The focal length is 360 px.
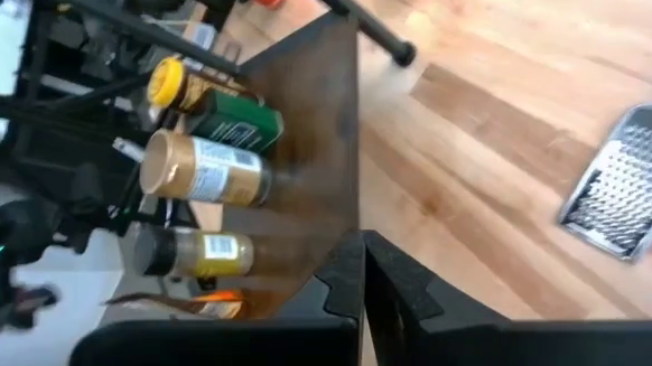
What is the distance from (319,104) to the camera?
35.1 cm

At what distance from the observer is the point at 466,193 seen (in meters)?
0.35

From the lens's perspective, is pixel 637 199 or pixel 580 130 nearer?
pixel 637 199

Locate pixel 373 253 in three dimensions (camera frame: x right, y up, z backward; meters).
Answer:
(0.011, -0.017, -0.087)

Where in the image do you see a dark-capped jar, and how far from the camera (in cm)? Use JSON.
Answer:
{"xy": [188, 252], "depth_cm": 33.4}

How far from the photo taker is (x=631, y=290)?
0.856 ft

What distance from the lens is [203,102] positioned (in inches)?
13.54

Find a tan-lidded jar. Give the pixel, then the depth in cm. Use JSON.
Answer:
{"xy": [196, 170], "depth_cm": 31.2}

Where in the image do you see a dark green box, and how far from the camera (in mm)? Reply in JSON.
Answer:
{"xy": [240, 125], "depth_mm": 354}

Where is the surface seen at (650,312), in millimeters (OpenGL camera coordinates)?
(229, -92, -252)

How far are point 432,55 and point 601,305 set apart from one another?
286 millimetres

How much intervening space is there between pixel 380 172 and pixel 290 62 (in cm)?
16.1

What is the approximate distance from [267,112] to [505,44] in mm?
248

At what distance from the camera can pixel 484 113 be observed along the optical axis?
355 mm

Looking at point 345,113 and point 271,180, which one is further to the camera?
point 271,180

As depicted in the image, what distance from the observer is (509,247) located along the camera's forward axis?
321 mm

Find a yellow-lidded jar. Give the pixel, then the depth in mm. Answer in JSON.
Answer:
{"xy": [166, 80], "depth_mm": 344}

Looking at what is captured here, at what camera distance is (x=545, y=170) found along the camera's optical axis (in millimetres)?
311

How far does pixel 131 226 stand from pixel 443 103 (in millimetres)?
861

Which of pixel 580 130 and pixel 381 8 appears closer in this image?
pixel 580 130

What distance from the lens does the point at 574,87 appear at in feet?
1.01
